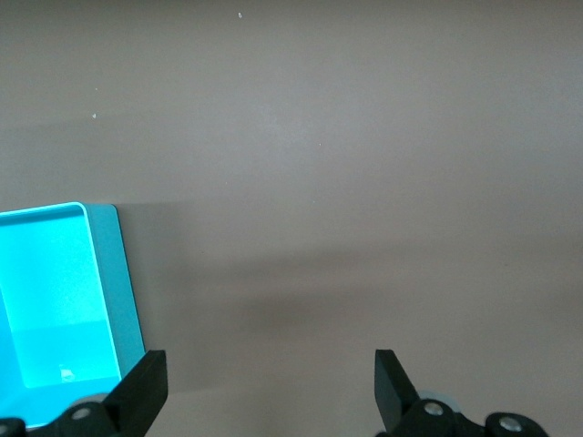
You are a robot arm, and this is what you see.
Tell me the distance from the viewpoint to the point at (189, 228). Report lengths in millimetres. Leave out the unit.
587
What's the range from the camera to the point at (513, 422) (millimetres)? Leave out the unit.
94
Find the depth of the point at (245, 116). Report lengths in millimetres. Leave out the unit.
562
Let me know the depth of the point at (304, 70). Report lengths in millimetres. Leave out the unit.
553
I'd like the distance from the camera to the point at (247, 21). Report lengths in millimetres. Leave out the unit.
543
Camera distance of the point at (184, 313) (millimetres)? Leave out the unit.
607
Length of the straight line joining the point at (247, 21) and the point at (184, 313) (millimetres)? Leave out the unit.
487
